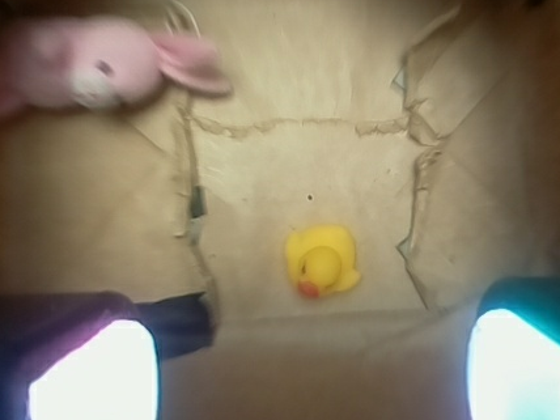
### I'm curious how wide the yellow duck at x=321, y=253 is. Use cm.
3.1

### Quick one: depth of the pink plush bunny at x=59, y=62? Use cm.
16.6

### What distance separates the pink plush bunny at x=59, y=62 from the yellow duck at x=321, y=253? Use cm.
13.1

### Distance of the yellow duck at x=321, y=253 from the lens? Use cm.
18.2

